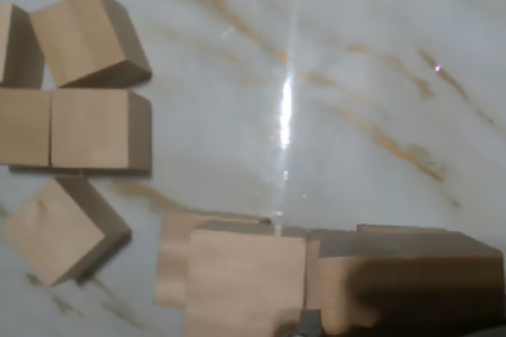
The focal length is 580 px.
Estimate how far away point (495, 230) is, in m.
0.406
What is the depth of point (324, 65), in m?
0.411
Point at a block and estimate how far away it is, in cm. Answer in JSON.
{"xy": [66, 229], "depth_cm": 36.6}
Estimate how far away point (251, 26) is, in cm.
41.3
